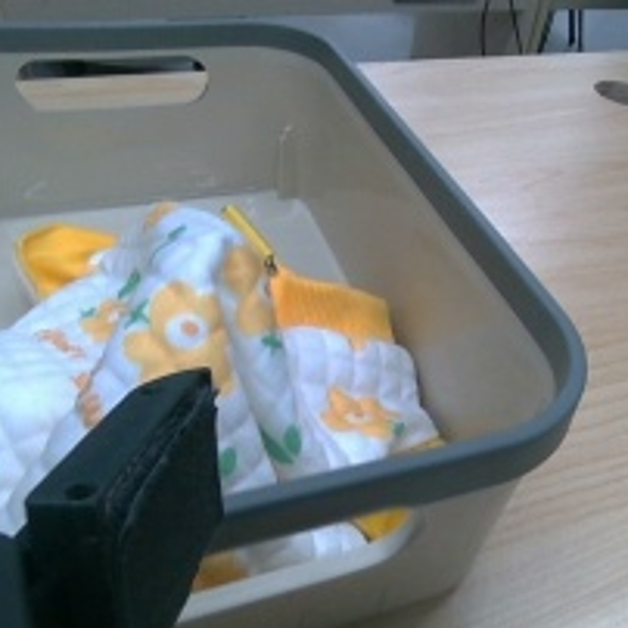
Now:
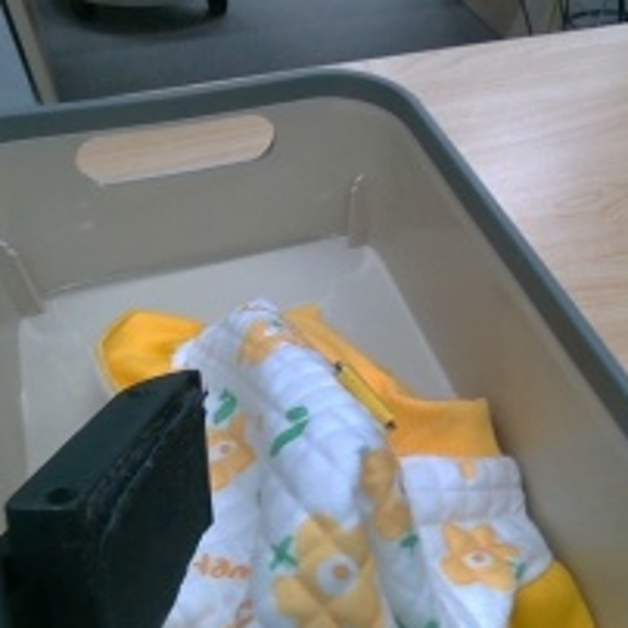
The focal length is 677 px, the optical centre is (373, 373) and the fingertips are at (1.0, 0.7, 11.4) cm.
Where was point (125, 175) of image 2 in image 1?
[64, 105]
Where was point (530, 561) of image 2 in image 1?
[411, 427]
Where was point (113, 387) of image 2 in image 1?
[34, 284]
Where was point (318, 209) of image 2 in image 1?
[249, 158]
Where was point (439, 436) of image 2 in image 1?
[333, 316]
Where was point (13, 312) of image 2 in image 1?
out of view
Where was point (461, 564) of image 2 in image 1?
[342, 419]
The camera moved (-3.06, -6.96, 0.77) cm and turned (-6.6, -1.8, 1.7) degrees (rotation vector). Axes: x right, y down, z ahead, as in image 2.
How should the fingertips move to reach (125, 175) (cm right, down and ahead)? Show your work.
In image 1: (64, 105)
Lens distortion: small
Corrected for the turn = (64, 105) rotated by (6.6, 1.8, -1.7) degrees = (64, 24)
Disparity in y = 24 - 175 = -151 px
Pixels from centre = 24 - 373 = -349 px
Depth = (focal length · move down - pixels from centre · move ahead) / disparity = (677 · (-6.96) - (-349) · 0.77) / (-151) = (-4711.92 - (-268.73)) / (-151) = -4443.19 / (-151) = 29.4 cm
Right of the camera = (x - centre x) · depth / focal length = (125 - 373) · 29.4 / 677 = -10.8 cm
Down from the camera = (y - centre y) · depth / focal length = (175 - 373) · 29.4 / 677 = -8.6 cm
From the fingertips = (right, down, depth) - fingertips = (-10.8, -8.6, 29.4) - (1.0, 0.7, 11.4) = (-11.8, -9.3, 18.0) cm
Between the fingers? no
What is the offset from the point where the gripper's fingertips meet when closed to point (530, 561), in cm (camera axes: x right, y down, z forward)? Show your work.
In image 1: (411, 427)
Lens distortion: small
Corrected for the turn = (411, 427) rotated by (6.6, 1.8, -1.7) degrees = (433, 347)
Disparity in y = 347 - 561 = -214 px
Pixels from centre = 347 - 373 = -26 px
Depth = (focal length · move down - pixels from centre · move ahead) / disparity = (677 · (-6.96) - (-26) · 0.77) / (-214) = (-4711.92 - (-20.02)) / (-214) = -4691.9 / (-214) = 21.9 cm
Right of the camera = (x - centre x) · depth / focal length = (530 - 373) · 21.9 / 677 = 5.1 cm
Down from the camera = (y - centre y) · depth / focal length = (561 - 373) · 21.9 / 677 = 6.1 cm
From the fingertips = (right, down, depth) - fingertips = (5.1, 6.1, 21.9) - (1.0, 0.7, 11.4) = (4.1, 5.4, 10.5) cm
Between the fingers? no
